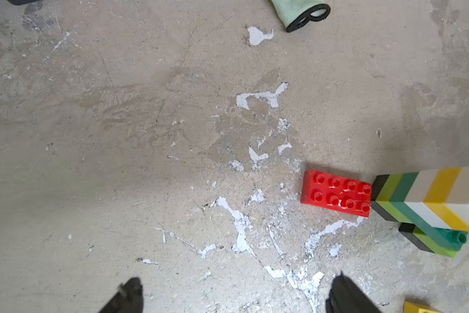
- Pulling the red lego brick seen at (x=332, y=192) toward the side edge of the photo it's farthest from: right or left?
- Left
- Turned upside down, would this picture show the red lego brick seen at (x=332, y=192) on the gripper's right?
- No
